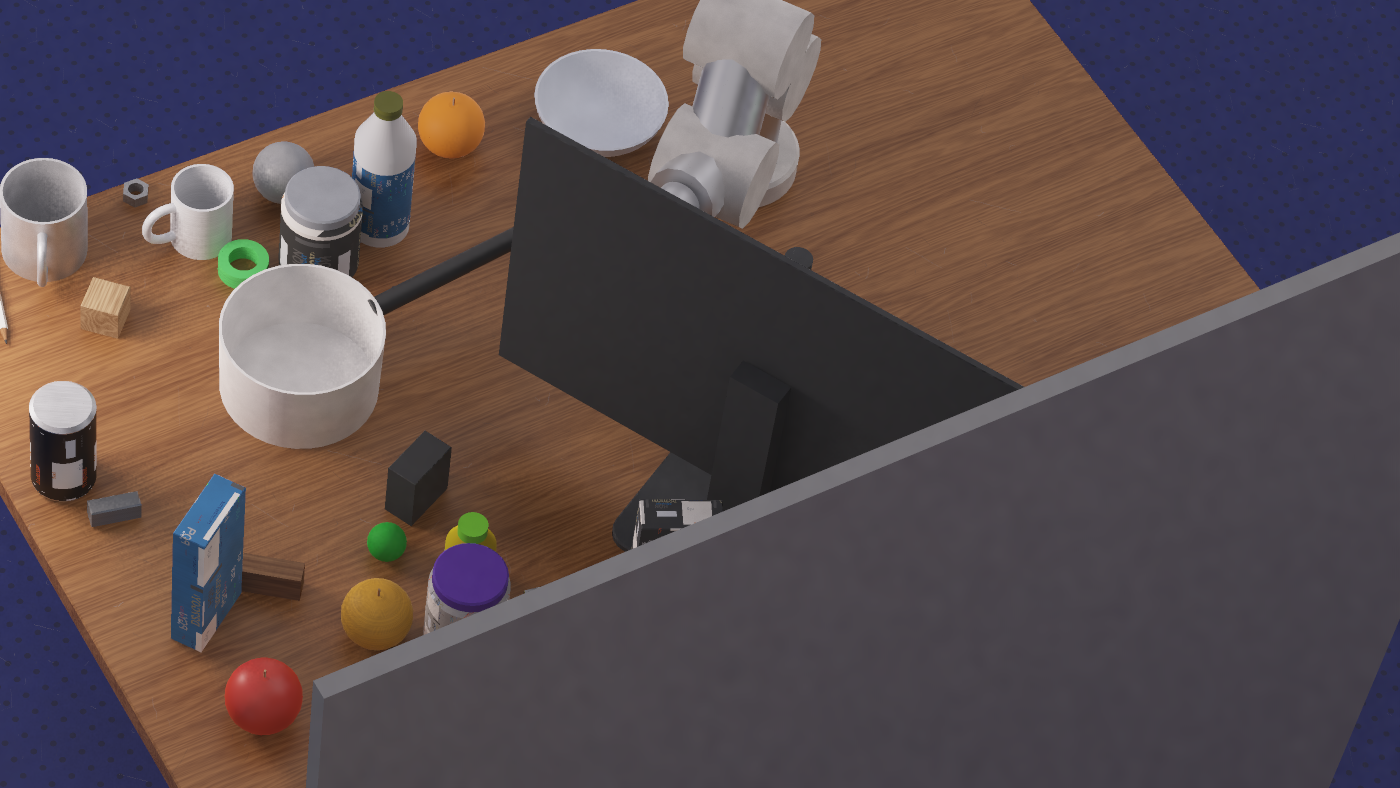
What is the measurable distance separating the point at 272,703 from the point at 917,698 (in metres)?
0.626

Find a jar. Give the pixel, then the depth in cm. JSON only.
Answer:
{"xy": [321, 220], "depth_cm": 446.2}

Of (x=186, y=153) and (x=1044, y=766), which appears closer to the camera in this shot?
(x=1044, y=766)

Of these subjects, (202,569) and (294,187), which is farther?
(294,187)

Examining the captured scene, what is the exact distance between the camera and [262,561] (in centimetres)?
429.2

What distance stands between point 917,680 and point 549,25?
1729mm

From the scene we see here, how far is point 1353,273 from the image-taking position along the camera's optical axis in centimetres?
400.8

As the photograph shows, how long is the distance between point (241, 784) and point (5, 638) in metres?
0.910

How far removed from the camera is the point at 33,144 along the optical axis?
5456mm

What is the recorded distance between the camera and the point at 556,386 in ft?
14.454

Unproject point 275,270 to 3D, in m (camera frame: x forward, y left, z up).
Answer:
(4.443, 0.437, 0.127)

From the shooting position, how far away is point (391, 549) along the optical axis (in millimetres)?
4323

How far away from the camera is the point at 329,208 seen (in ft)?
14.676

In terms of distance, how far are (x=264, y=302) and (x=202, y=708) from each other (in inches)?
18.79

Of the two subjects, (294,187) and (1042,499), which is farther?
(294,187)

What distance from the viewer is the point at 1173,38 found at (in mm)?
5782

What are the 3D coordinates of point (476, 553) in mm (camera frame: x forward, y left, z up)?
(4210, 218, -156)

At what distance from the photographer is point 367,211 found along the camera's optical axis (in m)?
4.553
